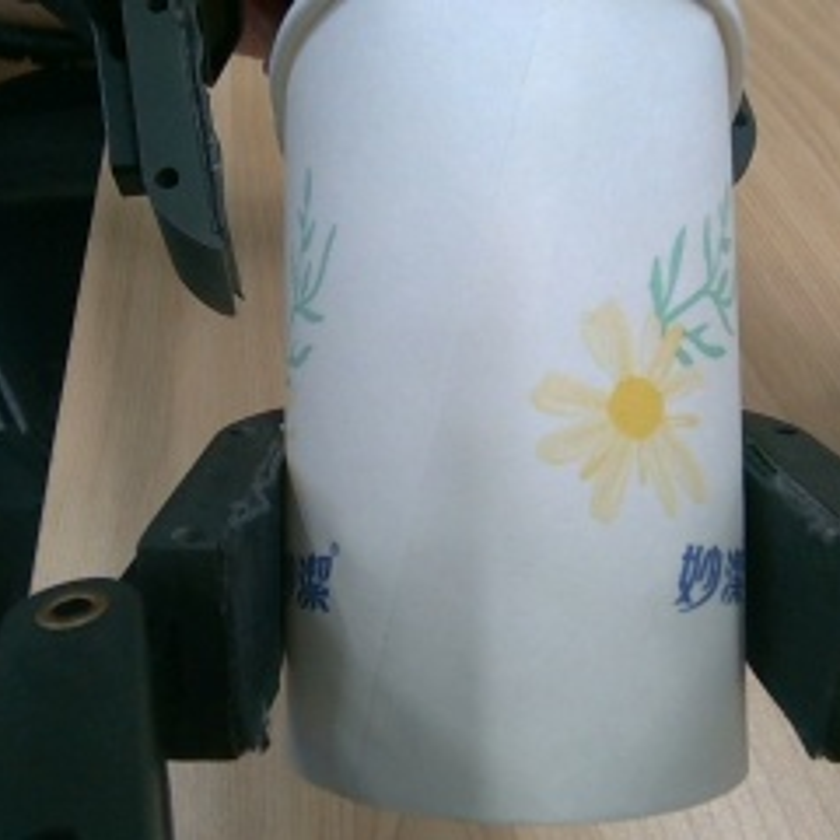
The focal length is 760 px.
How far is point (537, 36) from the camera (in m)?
0.068
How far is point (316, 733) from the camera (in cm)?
7.8
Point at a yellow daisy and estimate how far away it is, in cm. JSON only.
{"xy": [621, 439], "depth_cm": 7.0}
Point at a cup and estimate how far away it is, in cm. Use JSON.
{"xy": [505, 131], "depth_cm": 6.8}
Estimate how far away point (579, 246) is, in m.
0.069
